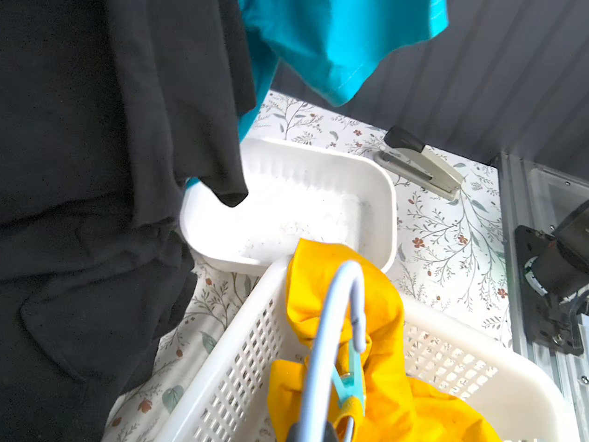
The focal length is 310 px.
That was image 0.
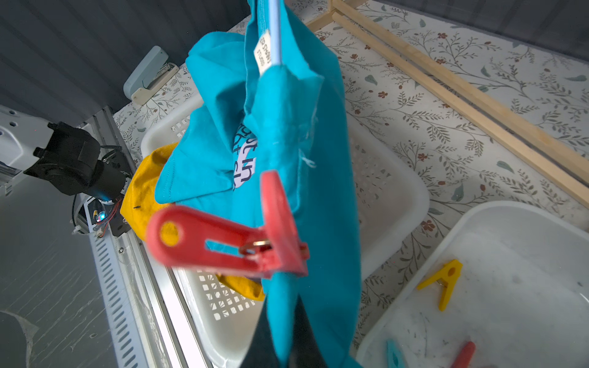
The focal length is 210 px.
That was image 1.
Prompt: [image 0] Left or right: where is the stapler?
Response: right

